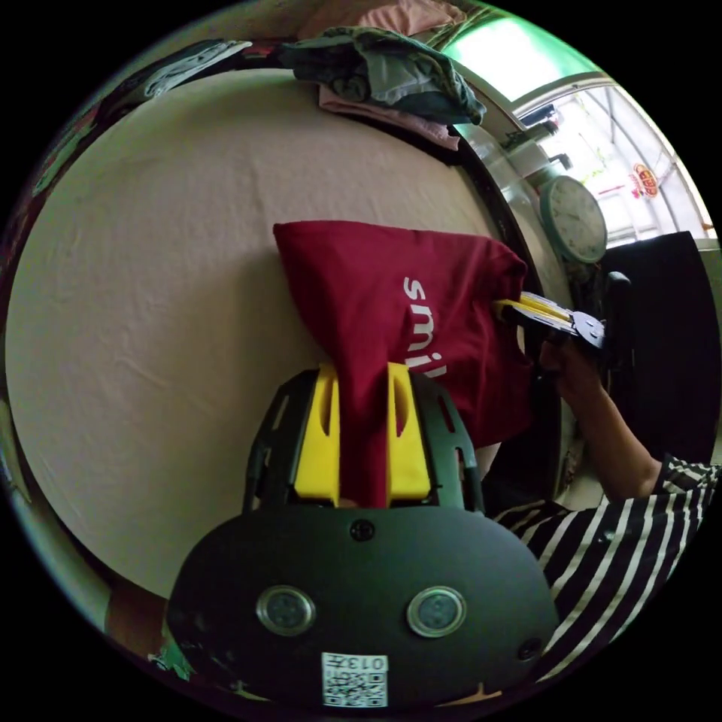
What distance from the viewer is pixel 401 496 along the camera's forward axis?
0.060 metres

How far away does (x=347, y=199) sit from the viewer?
0.159 metres

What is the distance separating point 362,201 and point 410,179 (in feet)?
0.347

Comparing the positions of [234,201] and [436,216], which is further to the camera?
[436,216]

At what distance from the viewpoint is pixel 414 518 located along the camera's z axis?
47 millimetres

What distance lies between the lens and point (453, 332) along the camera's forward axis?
0.176m

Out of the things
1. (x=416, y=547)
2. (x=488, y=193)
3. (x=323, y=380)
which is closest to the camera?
(x=416, y=547)

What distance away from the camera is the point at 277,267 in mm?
130

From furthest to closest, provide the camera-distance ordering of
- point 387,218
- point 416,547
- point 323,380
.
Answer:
point 387,218 → point 323,380 → point 416,547

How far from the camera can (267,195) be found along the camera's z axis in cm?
12.6

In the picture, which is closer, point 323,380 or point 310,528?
point 310,528

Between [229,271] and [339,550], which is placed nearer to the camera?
[339,550]

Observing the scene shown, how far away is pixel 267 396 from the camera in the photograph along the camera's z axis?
0.123 metres

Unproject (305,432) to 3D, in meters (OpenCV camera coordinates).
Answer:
(-0.023, 0.026, 0.079)

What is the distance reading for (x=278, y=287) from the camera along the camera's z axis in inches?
5.12

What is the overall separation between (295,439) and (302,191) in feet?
0.624

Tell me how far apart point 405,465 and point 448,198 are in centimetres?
34.1

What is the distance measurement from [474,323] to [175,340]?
23.8cm

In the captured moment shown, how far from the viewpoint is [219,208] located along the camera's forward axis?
109mm

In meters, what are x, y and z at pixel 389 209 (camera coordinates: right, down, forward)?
(0.025, -0.159, 0.179)

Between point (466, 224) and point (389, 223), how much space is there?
15.5cm

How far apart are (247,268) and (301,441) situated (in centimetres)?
11.8

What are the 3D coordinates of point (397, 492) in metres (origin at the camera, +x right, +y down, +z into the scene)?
(0.011, 0.041, 0.061)
